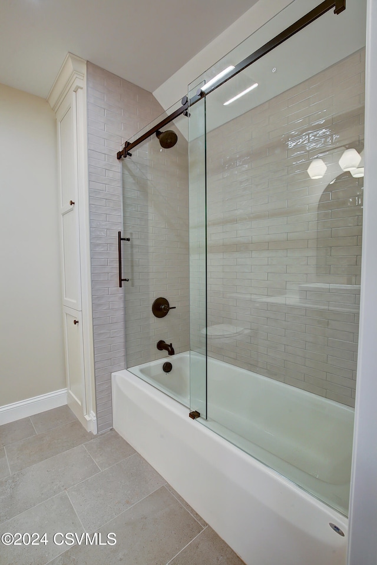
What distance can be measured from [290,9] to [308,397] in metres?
2.02

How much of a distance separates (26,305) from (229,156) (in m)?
2.11

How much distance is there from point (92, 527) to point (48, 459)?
67cm

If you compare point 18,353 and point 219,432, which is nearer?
point 219,432

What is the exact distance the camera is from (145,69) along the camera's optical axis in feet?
6.56

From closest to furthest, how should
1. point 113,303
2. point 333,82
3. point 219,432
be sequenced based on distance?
point 219,432 → point 333,82 → point 113,303

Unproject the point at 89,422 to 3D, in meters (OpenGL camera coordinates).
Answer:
(-0.77, -1.09, -2.10)

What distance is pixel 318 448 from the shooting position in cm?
148

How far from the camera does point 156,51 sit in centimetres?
184

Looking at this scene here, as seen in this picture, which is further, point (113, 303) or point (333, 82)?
point (113, 303)

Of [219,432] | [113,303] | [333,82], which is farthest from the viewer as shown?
[113,303]

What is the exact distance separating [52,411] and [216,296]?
69.9 inches

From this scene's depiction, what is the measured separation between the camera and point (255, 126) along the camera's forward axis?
2006 millimetres

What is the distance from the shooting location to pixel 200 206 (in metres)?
1.57

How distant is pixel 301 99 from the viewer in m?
1.73

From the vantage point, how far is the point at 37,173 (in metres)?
2.28

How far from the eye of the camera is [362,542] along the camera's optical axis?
0.60 m

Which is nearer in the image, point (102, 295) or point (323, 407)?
point (323, 407)

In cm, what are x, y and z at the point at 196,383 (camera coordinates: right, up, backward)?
(5, -59, -157)

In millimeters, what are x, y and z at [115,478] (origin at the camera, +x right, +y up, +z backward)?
(-446, -1194, -1644)

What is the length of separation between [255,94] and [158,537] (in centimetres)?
263

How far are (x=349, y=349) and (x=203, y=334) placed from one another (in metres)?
0.87

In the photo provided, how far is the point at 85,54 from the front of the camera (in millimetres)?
1836
